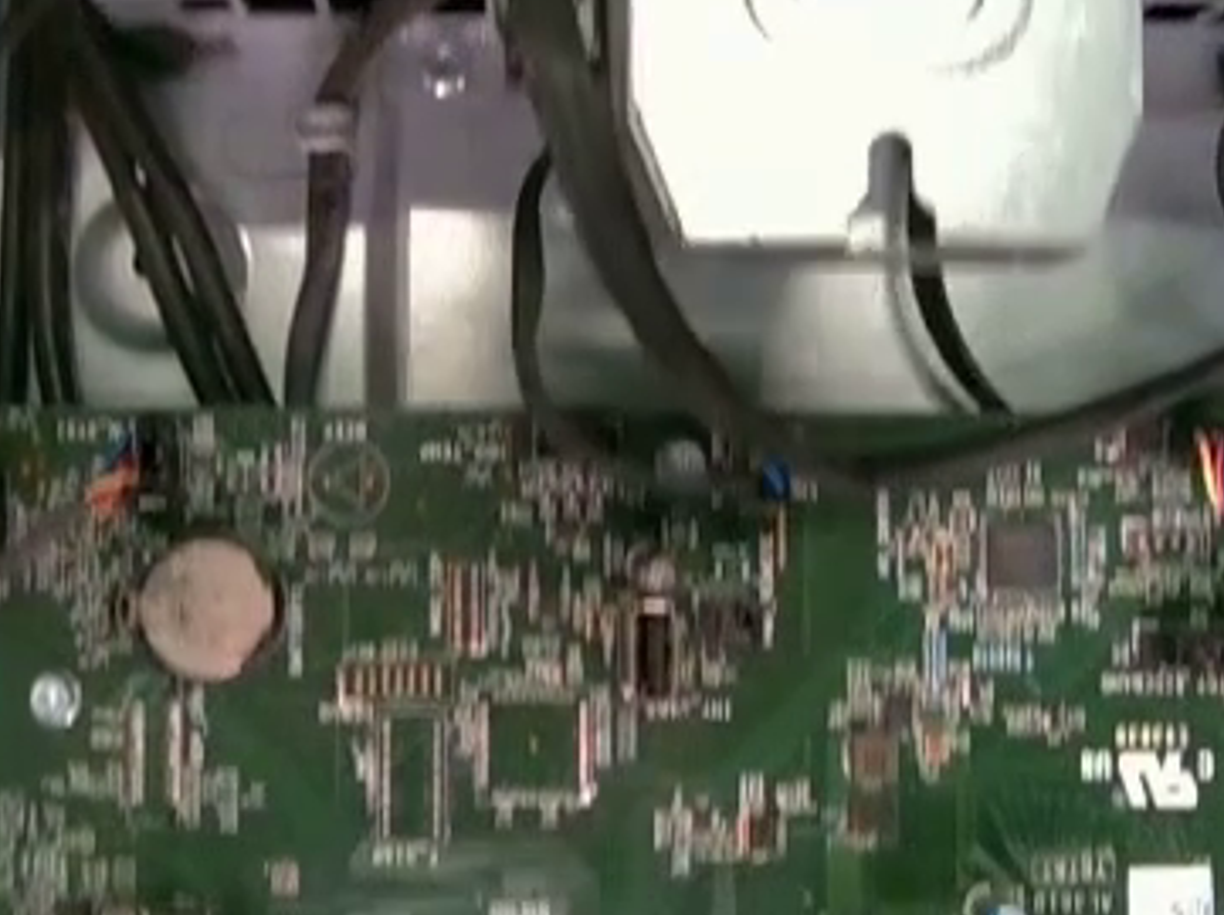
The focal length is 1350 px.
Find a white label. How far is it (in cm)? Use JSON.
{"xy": [1164, 896], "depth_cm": 20.2}
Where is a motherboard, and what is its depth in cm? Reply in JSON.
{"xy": [1069, 811], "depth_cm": 20.2}
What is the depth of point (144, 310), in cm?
22.0
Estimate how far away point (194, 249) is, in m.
0.214
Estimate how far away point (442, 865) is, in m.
0.202
